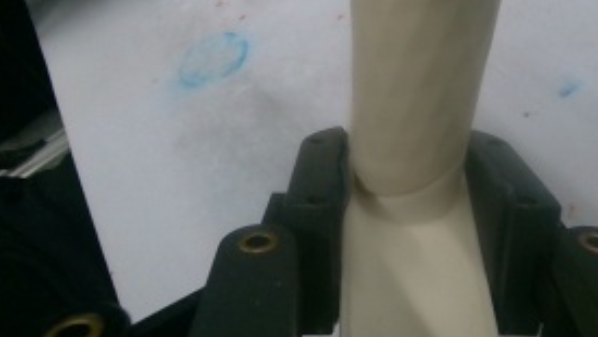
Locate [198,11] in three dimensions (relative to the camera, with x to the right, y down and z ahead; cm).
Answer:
(-6.9, -11.1, 34.2)

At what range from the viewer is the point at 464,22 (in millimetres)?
64

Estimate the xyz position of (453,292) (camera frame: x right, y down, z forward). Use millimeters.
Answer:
(26, 21, 76)

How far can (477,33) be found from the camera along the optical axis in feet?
0.219

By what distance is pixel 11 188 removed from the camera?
15.45 inches

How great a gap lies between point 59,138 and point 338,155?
4.641 feet

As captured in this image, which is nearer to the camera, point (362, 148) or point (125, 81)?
point (362, 148)

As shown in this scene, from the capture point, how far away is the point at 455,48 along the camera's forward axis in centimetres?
6.7

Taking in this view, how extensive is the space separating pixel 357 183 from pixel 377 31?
0.116 feet

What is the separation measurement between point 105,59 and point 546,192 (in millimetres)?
343

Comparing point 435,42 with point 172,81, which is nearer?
point 435,42

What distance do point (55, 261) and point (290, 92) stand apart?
0.187 m

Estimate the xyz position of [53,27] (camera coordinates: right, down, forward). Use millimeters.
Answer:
(-198, -116, 410)

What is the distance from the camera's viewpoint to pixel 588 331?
0.185 feet

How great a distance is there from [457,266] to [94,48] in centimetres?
35.5

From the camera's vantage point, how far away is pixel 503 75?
21.6 cm

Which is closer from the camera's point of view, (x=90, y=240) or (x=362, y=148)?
(x=362, y=148)

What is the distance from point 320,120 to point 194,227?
0.272 feet

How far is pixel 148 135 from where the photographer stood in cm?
29.6

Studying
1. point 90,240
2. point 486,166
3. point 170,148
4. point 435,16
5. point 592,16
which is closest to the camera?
point 435,16

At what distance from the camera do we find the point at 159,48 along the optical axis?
1.104 ft

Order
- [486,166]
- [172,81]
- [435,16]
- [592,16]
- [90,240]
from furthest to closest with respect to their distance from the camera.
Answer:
[90,240] > [172,81] > [592,16] > [486,166] > [435,16]

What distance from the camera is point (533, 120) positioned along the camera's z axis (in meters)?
0.198
